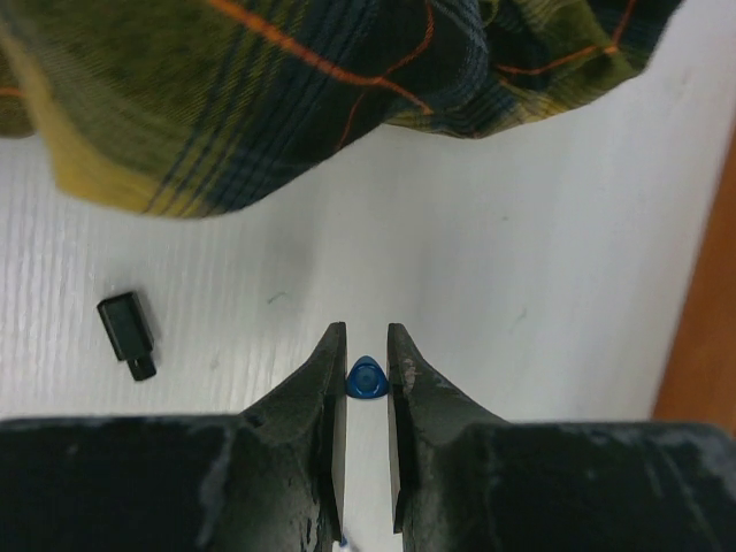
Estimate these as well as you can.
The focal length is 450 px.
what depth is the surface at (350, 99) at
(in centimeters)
8.9cm
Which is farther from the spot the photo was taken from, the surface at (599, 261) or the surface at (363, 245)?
The surface at (599, 261)
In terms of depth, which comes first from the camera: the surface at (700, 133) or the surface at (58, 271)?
The surface at (58, 271)
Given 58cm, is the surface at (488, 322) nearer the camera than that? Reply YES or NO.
YES
